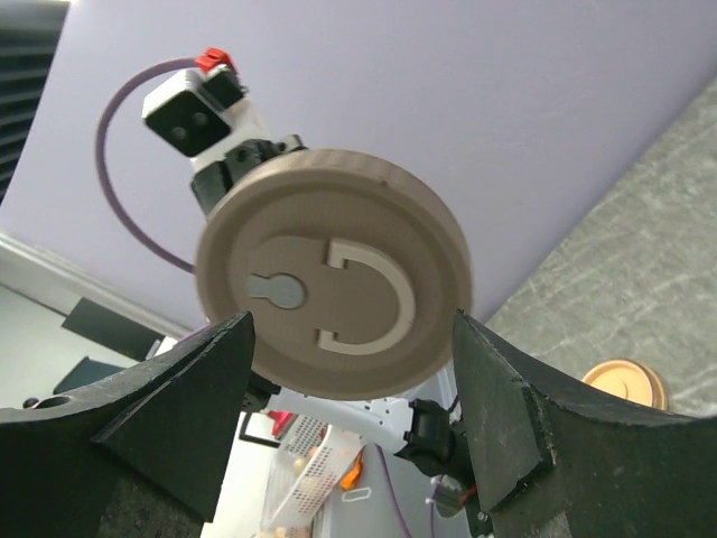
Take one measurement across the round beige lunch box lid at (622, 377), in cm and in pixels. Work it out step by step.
Actual size ≈ 8.6 cm
Endpoints: (593, 367), (665, 393)
Apparent size = √((665 - 593)² + (393 - 367)²) = 77 px
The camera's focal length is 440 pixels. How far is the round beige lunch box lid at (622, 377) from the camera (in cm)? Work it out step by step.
Depth = focal length · actual size / apparent size = 440 · 8.6 / 77 = 49.1 cm
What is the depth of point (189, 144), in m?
0.291
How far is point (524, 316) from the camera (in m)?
0.761
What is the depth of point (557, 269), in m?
0.747
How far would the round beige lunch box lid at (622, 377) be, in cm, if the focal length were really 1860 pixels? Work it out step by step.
Depth = focal length · actual size / apparent size = 1860 · 8.6 / 77 = 207.7 cm
